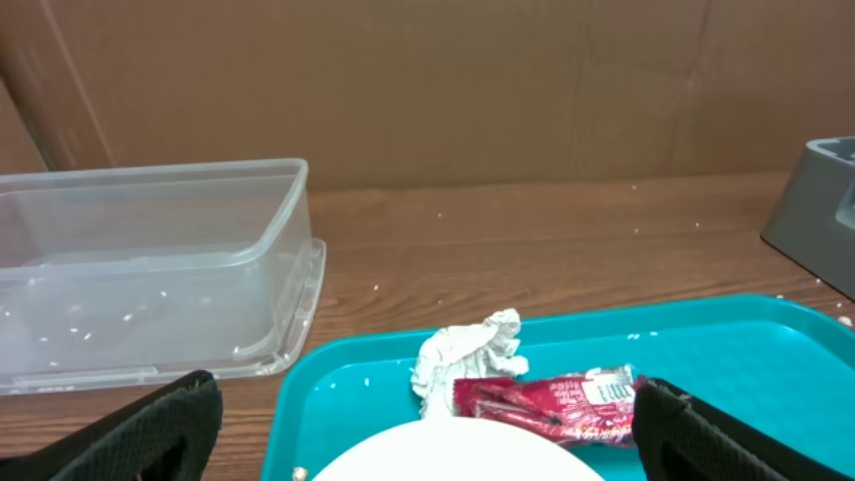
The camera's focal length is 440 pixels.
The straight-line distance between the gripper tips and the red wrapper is 21.4 cm.
